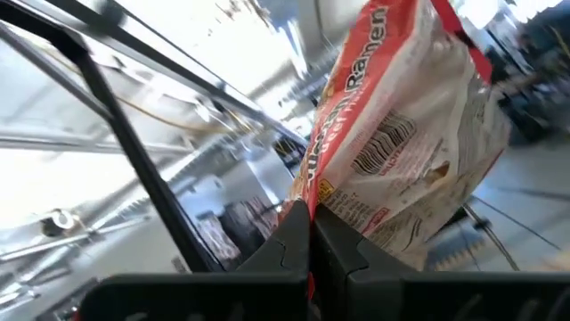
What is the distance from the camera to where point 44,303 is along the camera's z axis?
14.143ft

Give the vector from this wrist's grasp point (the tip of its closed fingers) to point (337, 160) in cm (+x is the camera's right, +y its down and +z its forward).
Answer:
(1.0, -2.0, 0.1)

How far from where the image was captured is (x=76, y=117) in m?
3.33

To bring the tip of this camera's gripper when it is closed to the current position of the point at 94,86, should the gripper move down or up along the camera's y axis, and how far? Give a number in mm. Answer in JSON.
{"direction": "up", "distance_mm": 189}

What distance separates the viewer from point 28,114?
2.93 meters

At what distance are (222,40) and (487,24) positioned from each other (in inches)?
154.42

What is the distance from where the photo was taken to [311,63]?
477.2 cm

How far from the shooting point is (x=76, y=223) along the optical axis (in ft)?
14.70

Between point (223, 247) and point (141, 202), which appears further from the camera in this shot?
point (141, 202)

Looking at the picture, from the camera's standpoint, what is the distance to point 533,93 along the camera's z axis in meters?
4.03

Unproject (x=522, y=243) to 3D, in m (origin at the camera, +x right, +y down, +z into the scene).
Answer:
(1.943, 0.654, 2.317)

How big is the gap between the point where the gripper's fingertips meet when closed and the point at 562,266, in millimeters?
791

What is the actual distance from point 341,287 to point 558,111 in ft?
17.58

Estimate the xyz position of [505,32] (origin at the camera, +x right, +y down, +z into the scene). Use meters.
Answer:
(3.191, -1.863, 4.095)

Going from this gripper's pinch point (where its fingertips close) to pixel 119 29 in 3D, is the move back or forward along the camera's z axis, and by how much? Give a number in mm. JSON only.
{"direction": "forward", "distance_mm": 1657}

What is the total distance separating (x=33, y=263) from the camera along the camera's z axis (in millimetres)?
4283

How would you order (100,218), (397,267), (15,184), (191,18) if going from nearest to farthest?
(397,267) < (191,18) < (15,184) < (100,218)

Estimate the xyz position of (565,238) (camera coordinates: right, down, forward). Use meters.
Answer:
(2.093, 0.558, 2.125)

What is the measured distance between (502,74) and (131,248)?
6.48 metres

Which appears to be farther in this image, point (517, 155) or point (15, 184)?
point (517, 155)

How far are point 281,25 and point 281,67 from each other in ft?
2.88

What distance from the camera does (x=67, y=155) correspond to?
360.9 centimetres

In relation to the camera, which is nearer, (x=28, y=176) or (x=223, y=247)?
(x=28, y=176)

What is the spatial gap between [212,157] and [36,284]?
129.09 inches

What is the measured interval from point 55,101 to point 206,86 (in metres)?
1.60

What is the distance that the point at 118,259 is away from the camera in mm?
4741

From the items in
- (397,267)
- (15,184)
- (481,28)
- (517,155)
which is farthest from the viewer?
(481,28)
